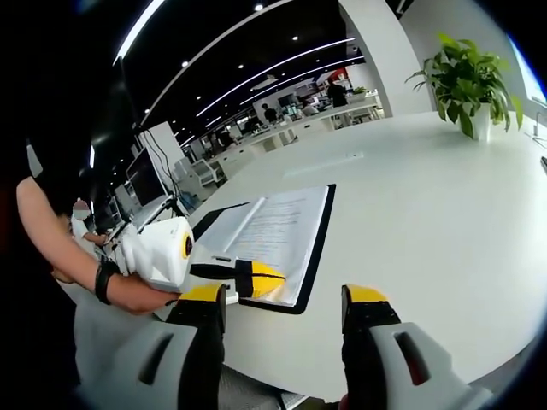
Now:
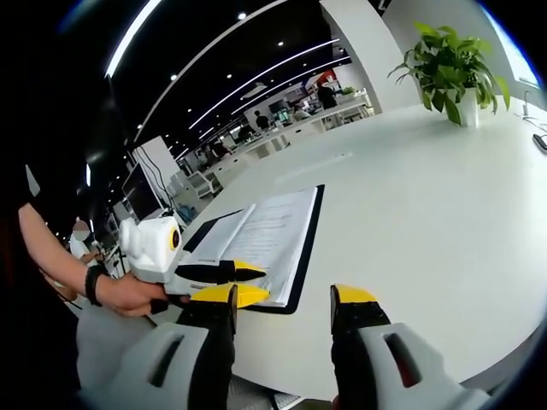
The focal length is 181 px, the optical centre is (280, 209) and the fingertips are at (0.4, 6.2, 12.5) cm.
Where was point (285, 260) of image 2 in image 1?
[295, 258]
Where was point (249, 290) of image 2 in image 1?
[258, 287]
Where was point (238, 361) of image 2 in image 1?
[240, 360]
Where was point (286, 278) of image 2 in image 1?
[296, 276]
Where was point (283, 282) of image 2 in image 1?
[292, 280]
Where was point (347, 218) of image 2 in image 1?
[359, 219]
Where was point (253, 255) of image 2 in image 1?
[261, 251]
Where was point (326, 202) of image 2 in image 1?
[338, 201]
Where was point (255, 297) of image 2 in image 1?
[263, 295]
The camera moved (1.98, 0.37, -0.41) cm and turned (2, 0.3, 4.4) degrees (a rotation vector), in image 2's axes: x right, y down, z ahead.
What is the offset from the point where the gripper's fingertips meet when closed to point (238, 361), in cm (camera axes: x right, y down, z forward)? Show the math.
In image 1: (240, 360)
Lens distortion: too large to triangulate
Depth ≈ 15.0 cm
Right of the camera ≈ -4.9 cm
Down from the camera ≈ 17.8 cm
From the fingertips = (right, down, depth) - fingertips = (-4.9, 17.8, 15.0) - (0.4, 6.2, 12.5) = (-5.3, 11.6, 2.5) cm
Is that point where the fingertips would close? no
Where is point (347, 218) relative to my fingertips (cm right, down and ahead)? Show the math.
In image 1: (359, 219)
Lens distortion: too large to triangulate
Depth ≈ 28.4 cm
Right of the camera ≈ 11.0 cm
Down from the camera ≈ 1.5 cm
From the fingertips = (right, down, depth) - fingertips = (11.0, 1.5, 28.4) - (0.4, 6.2, 12.5) = (10.6, -4.7, 15.9) cm
Is that point where the fingertips would close? no
